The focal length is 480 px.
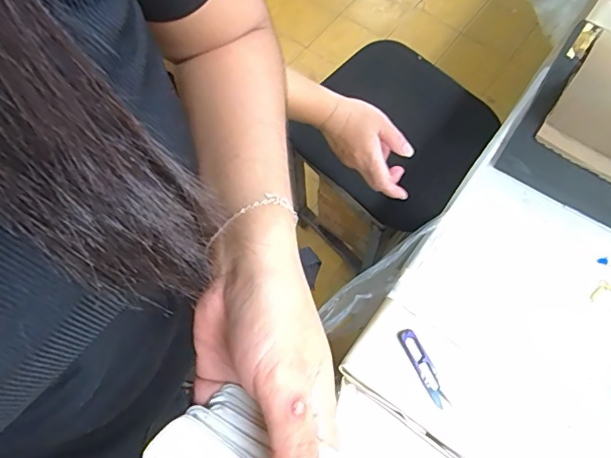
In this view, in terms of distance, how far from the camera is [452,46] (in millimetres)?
1576

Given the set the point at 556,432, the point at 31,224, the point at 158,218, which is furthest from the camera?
the point at 556,432

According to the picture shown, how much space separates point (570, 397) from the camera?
53.3 cm

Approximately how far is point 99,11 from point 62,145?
2.23 inches

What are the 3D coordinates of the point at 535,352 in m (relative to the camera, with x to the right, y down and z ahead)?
(0.273, 0.147, 0.552)

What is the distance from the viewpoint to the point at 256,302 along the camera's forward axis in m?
0.220

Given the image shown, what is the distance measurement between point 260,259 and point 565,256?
502 millimetres

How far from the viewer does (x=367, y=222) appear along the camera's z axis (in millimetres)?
937

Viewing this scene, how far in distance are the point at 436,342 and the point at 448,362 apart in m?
0.026

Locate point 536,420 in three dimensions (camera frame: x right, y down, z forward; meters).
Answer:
(0.261, 0.216, 0.526)

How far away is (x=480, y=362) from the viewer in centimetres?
54.8

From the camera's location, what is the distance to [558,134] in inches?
24.57

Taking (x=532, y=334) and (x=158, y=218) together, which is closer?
(x=158, y=218)

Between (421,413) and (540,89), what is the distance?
48.9 cm

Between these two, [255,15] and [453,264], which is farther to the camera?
[453,264]

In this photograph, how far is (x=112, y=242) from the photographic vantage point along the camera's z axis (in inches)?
7.80

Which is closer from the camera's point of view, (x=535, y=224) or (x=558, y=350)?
(x=558, y=350)

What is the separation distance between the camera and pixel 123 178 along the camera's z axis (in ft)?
0.621

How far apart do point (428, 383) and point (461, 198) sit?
245 millimetres

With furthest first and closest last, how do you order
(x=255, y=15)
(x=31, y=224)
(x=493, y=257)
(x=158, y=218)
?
(x=493, y=257) → (x=255, y=15) → (x=158, y=218) → (x=31, y=224)

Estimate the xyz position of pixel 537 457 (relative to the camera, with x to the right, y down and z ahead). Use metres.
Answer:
(0.255, 0.252, 0.512)

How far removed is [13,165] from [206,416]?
0.461 ft

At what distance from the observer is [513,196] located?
630 millimetres
